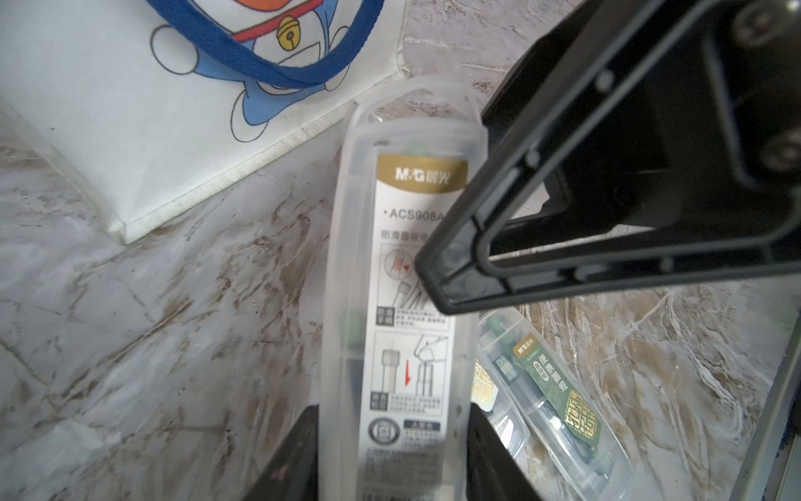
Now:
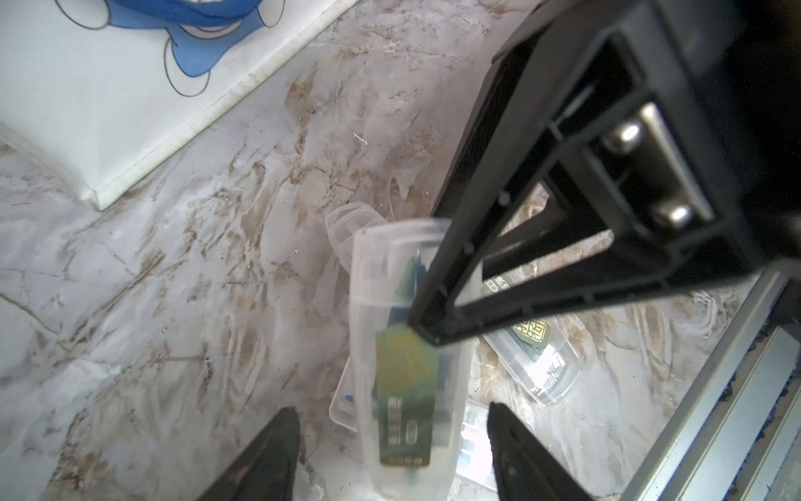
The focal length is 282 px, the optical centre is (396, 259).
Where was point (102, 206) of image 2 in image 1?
[128, 239]
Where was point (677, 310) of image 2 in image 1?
[707, 410]
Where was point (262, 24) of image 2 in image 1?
[324, 88]
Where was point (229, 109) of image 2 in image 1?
[277, 157]
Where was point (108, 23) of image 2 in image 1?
[193, 70]
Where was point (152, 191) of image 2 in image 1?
[186, 229]
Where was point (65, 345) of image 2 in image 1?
[55, 400]
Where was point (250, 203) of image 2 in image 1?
[292, 255]
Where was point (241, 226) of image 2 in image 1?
[280, 279]
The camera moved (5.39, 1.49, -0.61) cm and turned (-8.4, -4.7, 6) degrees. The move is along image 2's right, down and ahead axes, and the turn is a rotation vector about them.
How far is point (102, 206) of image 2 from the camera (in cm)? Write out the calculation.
Same point in image 1: (128, 239)
Lens distortion: small
Without the rotation = (128, 239) rotated by (8.4, 4.7, -6) degrees = (163, 225)
Parallax in x = 163 - 102 = 61 px
Pixels from centre = 163 - 396 = -233 px
Depth = (focal length * move right - pixels from centre * move ahead) / parallax = (282 * 5.39 - (-233) * (-0.61)) / 61 = (1519.98 - 142.13) / 61 = 1377.85 / 61 = 22.6 cm
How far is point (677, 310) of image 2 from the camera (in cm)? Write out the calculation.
Same point in image 1: (707, 410)
Lens distortion: small, but non-square pixels can throw off triangulation
Depth by eye ~ 21.6 cm
